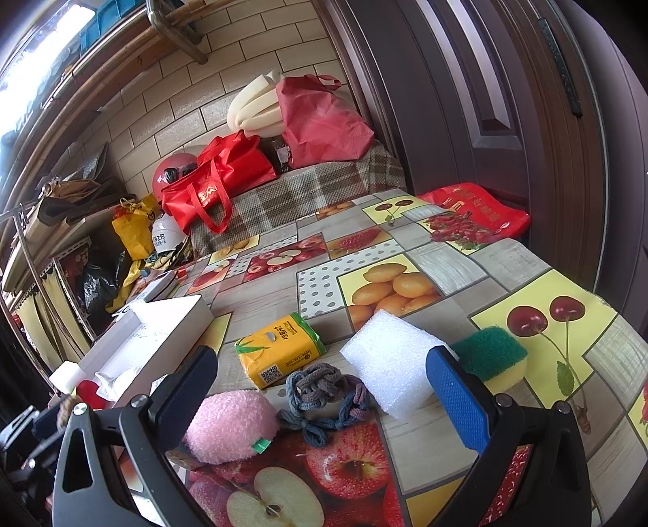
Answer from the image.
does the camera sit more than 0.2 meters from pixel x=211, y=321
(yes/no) Yes
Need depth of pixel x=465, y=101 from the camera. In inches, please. 19.1 inches
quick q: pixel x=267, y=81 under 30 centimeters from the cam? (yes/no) No
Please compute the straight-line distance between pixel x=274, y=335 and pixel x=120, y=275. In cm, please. 105.2 centimeters
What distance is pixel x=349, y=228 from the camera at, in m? 0.486 meters
